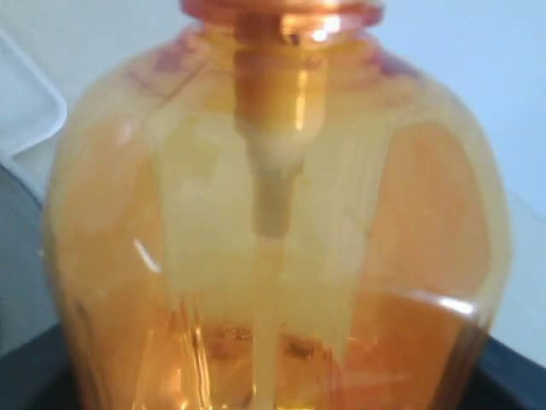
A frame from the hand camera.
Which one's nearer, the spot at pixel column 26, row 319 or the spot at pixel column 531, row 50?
the spot at pixel column 26, row 319
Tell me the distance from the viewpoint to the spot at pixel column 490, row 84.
0.435 metres
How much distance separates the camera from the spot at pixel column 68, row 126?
0.350 metres
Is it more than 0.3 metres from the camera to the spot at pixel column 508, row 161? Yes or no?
yes
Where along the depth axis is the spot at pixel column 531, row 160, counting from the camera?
0.452 metres
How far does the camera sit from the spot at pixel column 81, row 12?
0.418 metres
